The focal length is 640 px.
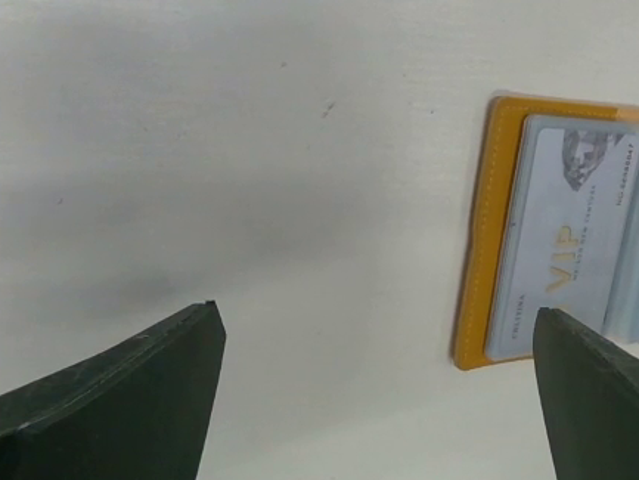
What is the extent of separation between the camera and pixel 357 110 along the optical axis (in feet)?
0.658

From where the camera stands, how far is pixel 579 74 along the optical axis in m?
0.226

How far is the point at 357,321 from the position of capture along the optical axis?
0.224 metres

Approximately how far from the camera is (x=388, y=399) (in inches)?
9.40

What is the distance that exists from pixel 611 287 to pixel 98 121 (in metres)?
0.201

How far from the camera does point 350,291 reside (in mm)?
219

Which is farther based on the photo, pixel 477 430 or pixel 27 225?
pixel 477 430

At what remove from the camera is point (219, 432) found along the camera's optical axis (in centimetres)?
21.7

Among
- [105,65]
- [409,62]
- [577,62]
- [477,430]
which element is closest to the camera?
[105,65]

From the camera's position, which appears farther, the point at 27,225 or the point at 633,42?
the point at 633,42

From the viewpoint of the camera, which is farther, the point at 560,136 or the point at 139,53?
the point at 560,136

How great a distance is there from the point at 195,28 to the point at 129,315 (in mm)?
84

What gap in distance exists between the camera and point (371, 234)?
0.215 m

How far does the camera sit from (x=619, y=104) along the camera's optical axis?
0.238m

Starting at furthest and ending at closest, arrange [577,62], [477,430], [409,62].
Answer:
[477,430] > [577,62] > [409,62]

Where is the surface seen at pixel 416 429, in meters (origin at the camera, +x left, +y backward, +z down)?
(-0.039, -0.248, 0.074)

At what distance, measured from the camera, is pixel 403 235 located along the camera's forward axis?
0.722ft

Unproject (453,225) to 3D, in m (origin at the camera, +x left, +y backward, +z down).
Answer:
(-0.049, -0.226, -0.005)

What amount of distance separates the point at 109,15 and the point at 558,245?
0.169 meters

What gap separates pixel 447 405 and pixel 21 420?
192mm

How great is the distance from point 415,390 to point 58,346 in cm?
12.5

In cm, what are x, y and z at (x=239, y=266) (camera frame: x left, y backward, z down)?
(2.4, -20.2, 0.8)

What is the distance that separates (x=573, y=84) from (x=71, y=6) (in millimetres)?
166
